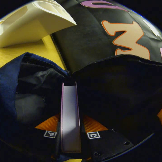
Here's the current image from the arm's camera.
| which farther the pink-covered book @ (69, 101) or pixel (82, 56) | pixel (82, 56) |
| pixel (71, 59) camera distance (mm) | 409 |
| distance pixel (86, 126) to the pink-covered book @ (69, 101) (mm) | 63 |
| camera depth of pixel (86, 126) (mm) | 90 |
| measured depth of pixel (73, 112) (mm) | 115 |
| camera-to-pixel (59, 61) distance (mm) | 380 |
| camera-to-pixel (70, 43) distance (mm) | 356 |
